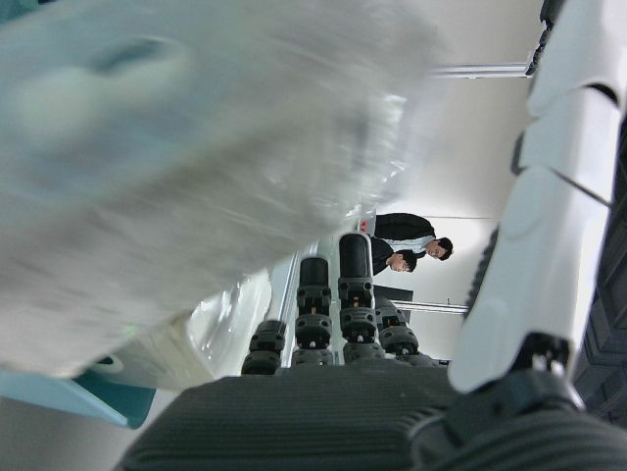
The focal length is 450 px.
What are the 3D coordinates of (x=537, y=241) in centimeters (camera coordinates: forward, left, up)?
(6.9, -3.4, 0.0)

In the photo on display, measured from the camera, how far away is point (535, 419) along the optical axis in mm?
62

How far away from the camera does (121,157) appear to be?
0.127 meters

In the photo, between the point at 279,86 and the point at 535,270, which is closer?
the point at 535,270

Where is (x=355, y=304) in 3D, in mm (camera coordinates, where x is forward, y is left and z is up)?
(210, -19, -30)

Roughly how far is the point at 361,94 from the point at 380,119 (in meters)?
0.013

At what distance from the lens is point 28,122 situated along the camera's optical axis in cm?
12.8

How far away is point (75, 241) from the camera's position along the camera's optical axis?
5.28 inches

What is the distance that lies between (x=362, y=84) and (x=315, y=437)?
0.112 metres

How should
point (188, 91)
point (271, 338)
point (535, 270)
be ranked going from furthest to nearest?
point (271, 338)
point (188, 91)
point (535, 270)

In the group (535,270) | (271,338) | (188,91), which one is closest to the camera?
(535,270)

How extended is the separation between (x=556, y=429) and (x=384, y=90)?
0.389 feet

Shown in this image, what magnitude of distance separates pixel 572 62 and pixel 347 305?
0.503ft

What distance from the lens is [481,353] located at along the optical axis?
0.233 feet

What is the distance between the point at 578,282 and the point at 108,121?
12.0 centimetres

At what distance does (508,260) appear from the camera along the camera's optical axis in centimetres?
7.2

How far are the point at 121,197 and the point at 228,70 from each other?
48 mm

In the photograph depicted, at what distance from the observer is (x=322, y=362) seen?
206 millimetres

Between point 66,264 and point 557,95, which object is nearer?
point 557,95

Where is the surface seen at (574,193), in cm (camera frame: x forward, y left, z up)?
(6.9, -4.0, 0.7)

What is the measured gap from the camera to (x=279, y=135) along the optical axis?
0.139 meters

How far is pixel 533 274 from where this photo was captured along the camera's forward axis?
68 millimetres
